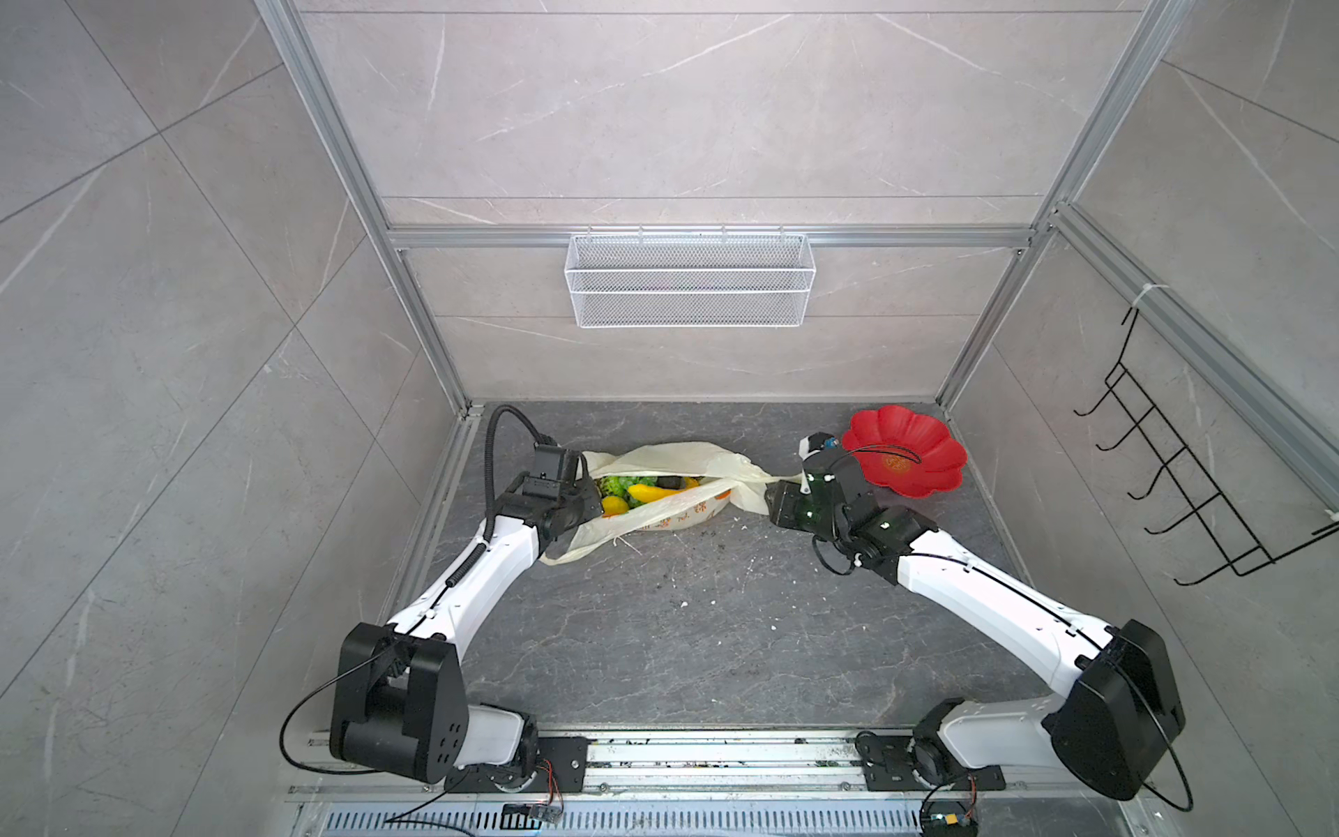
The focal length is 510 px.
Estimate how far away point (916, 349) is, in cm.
116.4
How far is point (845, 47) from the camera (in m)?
0.731
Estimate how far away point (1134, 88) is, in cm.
75.3
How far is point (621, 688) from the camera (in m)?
0.823
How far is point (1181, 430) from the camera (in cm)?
69.5
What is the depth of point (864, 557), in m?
0.581
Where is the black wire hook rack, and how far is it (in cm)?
(1167, 450), 72.2 cm
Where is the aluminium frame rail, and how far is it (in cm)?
(325, 105), 76.6 cm
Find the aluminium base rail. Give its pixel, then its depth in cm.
(808, 784), 74.2 cm
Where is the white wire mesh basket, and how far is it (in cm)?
(608, 288), 95.5 cm
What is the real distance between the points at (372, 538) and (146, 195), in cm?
58.7
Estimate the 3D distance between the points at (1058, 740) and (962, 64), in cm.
88.4
